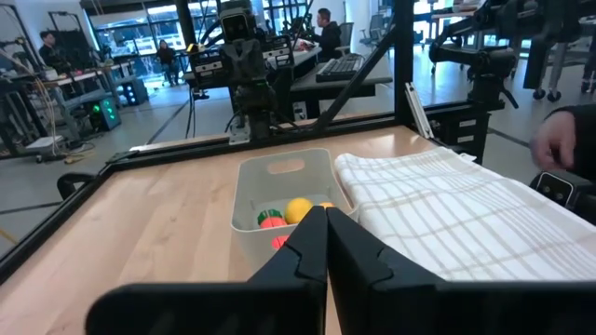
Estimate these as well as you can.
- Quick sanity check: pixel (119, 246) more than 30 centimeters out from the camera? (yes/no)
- Yes.
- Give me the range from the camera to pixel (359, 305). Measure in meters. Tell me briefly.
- From the viewpoint of this photo, pixel (359, 305) is 0.07 meters away.
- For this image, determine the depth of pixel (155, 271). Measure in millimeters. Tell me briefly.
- From the lens, pixel (155, 271) is about 391 millimeters away.
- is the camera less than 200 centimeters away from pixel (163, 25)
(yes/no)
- No.
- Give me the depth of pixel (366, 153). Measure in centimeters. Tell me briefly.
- Pixel (366, 153) sits 65 centimeters from the camera.
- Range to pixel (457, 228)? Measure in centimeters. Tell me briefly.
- The camera is separated from pixel (457, 228) by 37 centimeters.
